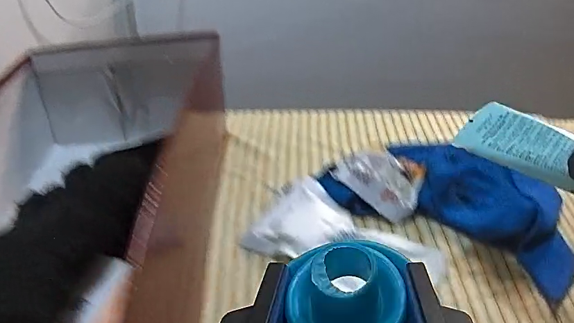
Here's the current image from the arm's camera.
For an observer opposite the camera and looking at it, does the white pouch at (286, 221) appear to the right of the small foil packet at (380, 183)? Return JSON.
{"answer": "yes"}
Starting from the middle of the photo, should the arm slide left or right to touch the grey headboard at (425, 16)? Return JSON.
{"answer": "right"}
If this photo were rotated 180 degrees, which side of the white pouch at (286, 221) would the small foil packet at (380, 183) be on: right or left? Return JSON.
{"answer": "left"}
